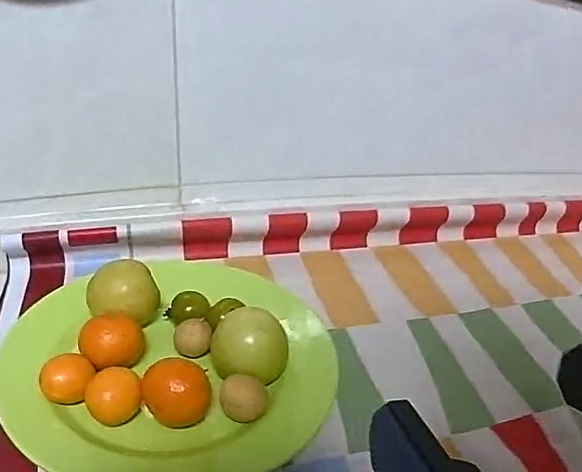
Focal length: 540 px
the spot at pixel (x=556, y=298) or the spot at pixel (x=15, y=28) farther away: The spot at pixel (x=556, y=298).
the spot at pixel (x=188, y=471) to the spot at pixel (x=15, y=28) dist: 33.4 cm.
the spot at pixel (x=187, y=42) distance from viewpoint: 39.3 cm.
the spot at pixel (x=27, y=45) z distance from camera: 35.7 cm.
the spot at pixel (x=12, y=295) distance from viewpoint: 39.3 cm.
